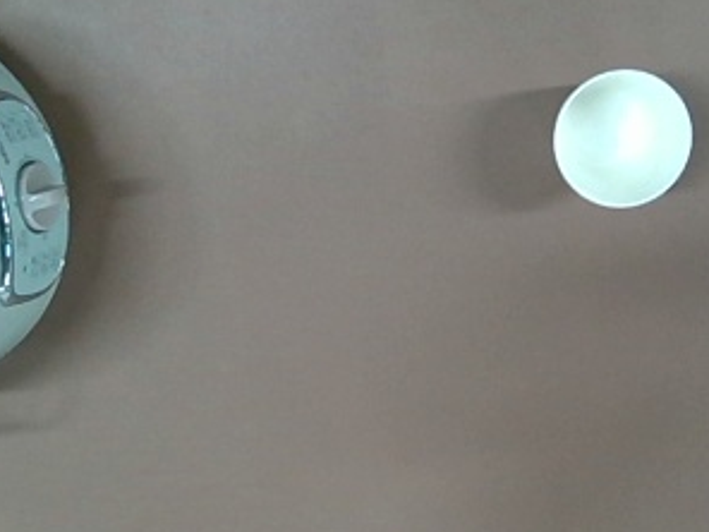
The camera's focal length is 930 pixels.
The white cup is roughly 0.08 m across.
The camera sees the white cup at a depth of 0.59 m.
